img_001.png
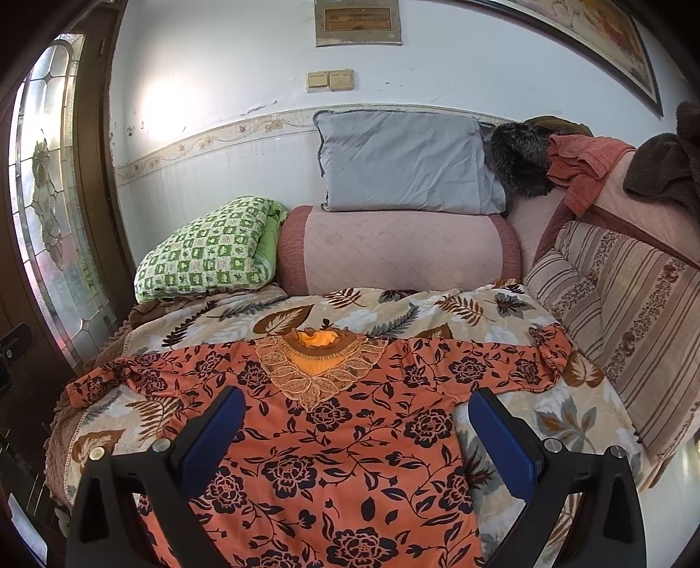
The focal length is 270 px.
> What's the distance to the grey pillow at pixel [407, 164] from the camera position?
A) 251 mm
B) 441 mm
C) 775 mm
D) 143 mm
C
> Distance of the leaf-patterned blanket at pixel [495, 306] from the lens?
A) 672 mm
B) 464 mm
A
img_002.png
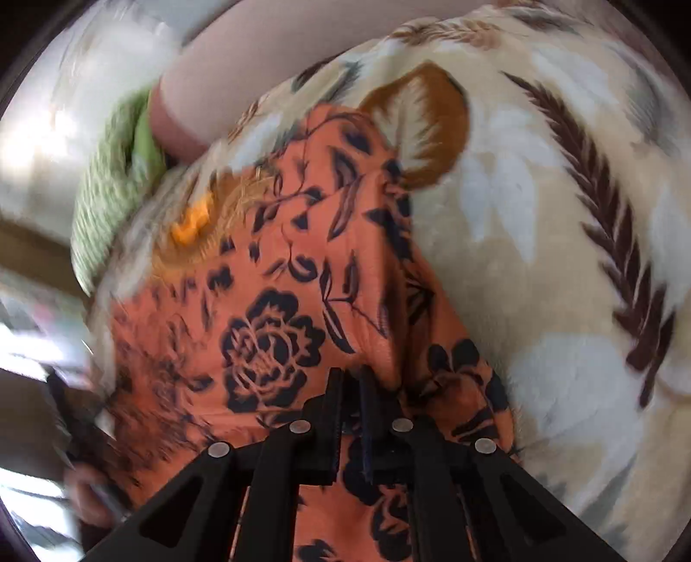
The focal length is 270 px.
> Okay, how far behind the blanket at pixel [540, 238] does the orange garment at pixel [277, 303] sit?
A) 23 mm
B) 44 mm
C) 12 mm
B
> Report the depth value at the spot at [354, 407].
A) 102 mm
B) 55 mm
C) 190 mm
A
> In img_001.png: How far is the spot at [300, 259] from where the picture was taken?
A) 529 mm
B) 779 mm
B
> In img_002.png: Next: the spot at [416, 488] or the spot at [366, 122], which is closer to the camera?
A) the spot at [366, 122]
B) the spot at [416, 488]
B
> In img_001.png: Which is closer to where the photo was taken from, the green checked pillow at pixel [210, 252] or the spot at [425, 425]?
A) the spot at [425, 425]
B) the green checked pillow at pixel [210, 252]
A
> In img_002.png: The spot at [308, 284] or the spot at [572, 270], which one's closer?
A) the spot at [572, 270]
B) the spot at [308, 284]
A
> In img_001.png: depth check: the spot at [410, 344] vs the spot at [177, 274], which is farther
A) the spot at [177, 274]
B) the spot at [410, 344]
A
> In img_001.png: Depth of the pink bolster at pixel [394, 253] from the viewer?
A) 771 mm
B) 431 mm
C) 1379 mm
A
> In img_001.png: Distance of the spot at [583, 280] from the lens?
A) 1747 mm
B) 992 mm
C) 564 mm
C
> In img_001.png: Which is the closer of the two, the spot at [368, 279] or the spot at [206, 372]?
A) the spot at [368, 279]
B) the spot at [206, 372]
B
